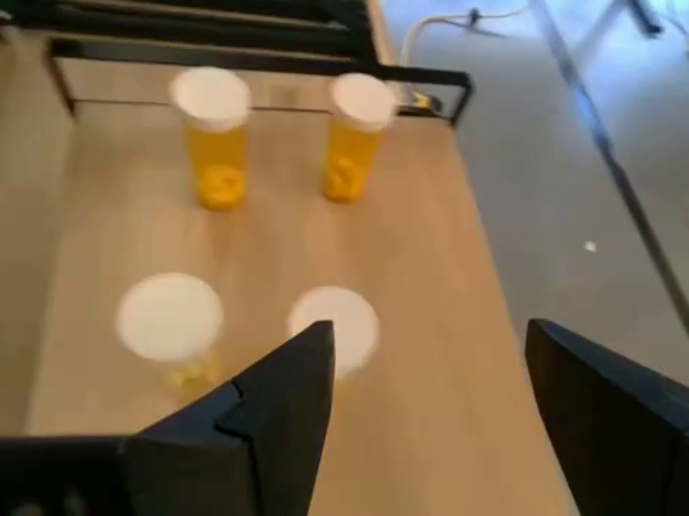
Question: depth from camera for the point at column 615, row 126
In feet, please.
Answer: About 6.2 feet

Question: depth from camera for the point at column 0, row 313
In feet, please.
Answer: About 1.1 feet

Question: depth from camera for the point at column 537, row 308
In feet, please.
Answer: About 4.5 feet

Question: depth from camera for the point at column 32, row 409
In feet, please.
Answer: About 0.6 feet

Question: depth from camera for the point at column 508, row 154
In feet, please.
Answer: About 5.5 feet

Question: depth from camera for the point at column 536, row 192
In feet, please.
Answer: About 5.3 feet

Question: What's the distance to the point at column 75, row 258 from the camera position, in feet?
Answer: About 0.7 feet

